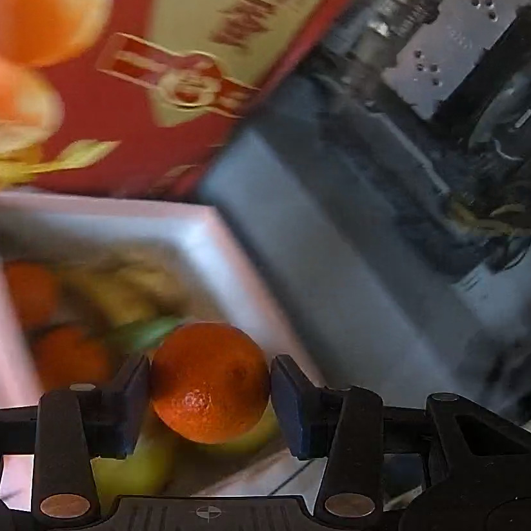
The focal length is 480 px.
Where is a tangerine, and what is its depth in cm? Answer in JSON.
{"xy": [210, 375], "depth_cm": 14.0}
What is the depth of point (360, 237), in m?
0.370
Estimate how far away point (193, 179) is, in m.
0.379
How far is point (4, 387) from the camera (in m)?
0.208
